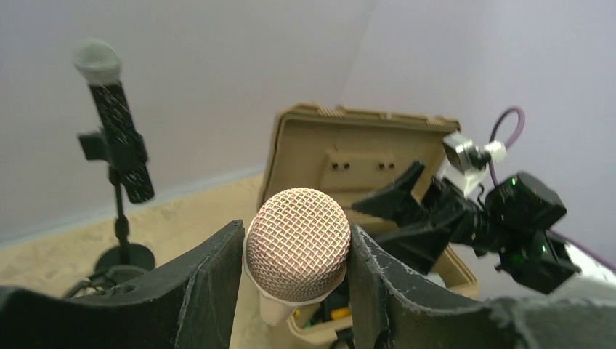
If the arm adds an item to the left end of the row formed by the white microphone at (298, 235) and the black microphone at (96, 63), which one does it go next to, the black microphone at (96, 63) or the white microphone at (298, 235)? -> the black microphone
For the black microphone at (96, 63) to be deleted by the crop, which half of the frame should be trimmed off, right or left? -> left
